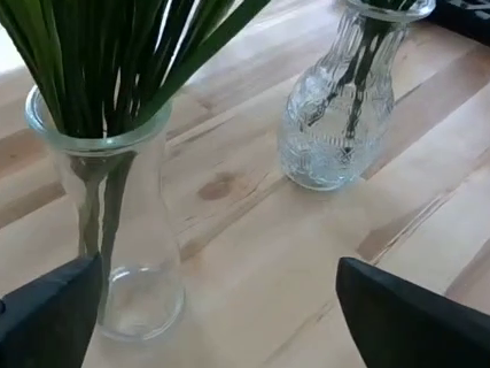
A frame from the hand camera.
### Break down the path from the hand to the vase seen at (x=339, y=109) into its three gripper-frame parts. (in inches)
3.3 inches right / 1.4 inches up / 6.0 inches forward.

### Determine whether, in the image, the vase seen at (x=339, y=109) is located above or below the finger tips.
Above.

